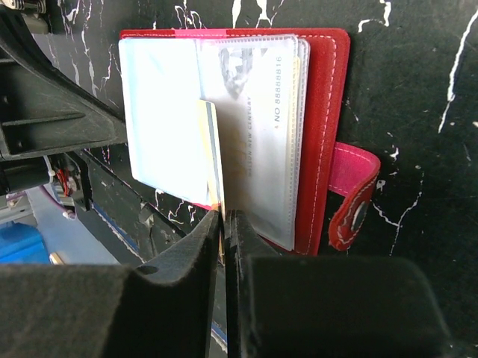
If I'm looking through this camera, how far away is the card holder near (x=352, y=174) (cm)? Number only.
11.9
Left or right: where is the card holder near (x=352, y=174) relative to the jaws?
right
